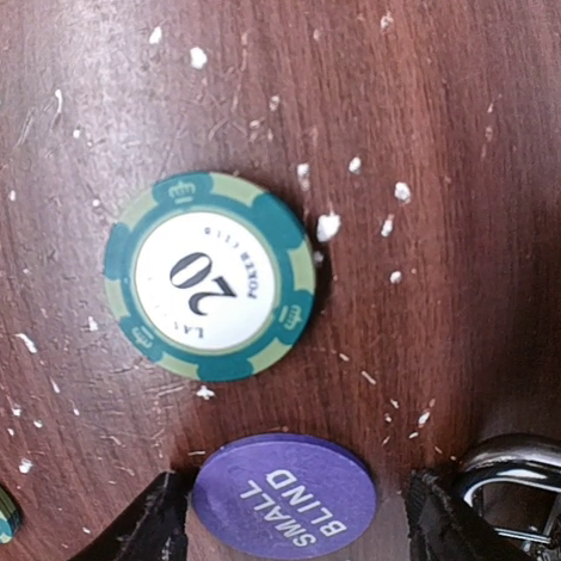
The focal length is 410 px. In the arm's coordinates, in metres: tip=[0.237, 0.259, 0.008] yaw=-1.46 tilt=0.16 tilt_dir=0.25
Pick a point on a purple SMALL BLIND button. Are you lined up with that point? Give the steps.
Purple SMALL BLIND button: at (279, 497)
Going straight down, the gripper lands at: (297, 493)
Error right in the image ≈ -0.004 m
Error up in the image ≈ 0.002 m
Image right, in the arm's axes = (cos(yaw), sin(yaw)) = (cos(-1.46), sin(-1.46)) = (0.111, -0.994)
Image up, in the arm's axes = (-sin(yaw), cos(yaw)) = (0.994, 0.111)
Move = error right × image right + error up × image up = -0.004 × (0.111, -0.994) + 0.002 × (0.994, 0.111) = (0.002, 0.004) m
New position = tip + move = (0.237, 0.259) + (0.002, 0.004) = (0.239, 0.263) m
Distance to move = √(0.002² + 0.004²) = 0.004 m
Lined up (within 0.02 m)? 0.004 < 0.02, so yes
